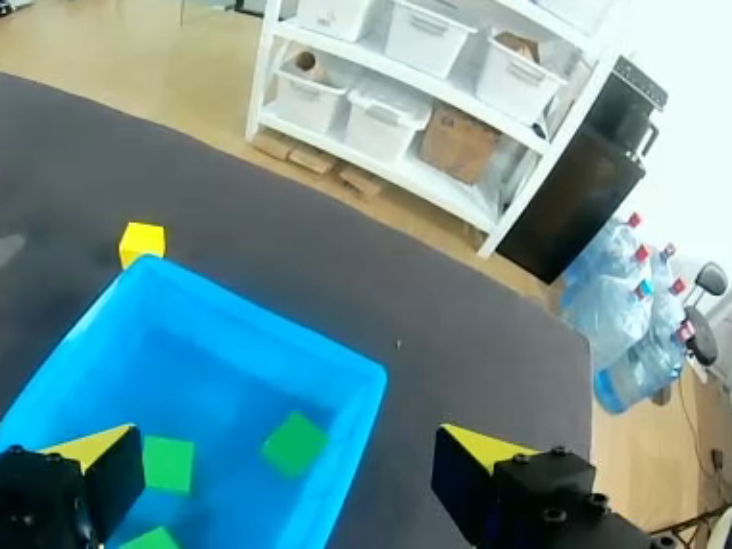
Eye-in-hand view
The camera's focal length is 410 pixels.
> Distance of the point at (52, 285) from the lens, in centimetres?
25.9
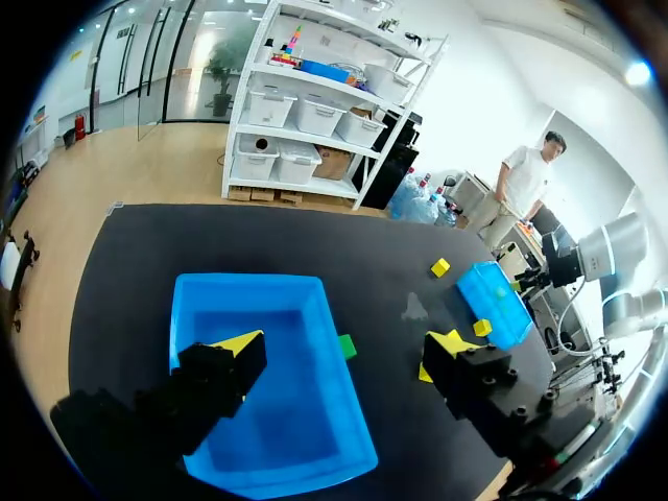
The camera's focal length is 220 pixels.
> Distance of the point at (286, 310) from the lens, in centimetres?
28.3
